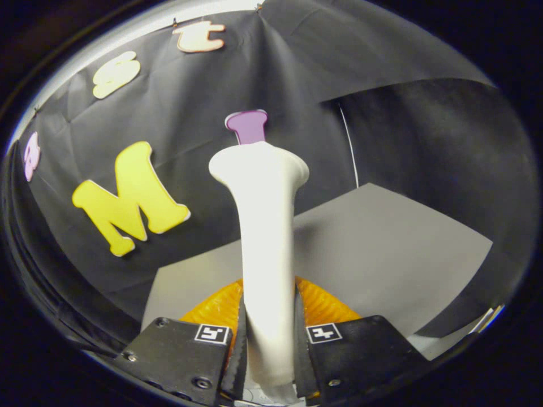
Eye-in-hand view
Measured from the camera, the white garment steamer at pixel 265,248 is five inches away.
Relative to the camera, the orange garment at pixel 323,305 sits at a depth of four inches.
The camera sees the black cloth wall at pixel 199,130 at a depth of nineteen inches.
